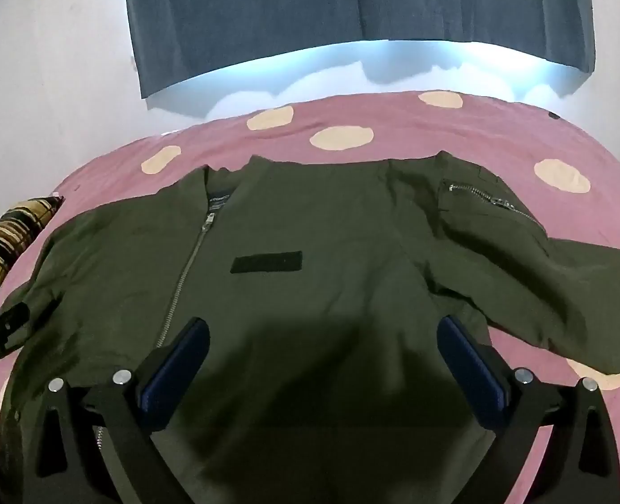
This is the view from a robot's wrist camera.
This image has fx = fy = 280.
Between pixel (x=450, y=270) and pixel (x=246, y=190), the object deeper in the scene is pixel (x=246, y=190).
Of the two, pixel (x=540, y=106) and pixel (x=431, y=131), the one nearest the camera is pixel (x=431, y=131).
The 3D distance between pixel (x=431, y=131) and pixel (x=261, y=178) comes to 28.3 cm.
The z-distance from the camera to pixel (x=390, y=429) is 12.7 cm.
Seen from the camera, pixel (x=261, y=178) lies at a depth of 34.7 cm.
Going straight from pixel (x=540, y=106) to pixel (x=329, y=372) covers 103.0 cm.
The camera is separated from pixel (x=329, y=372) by 16.4 cm.
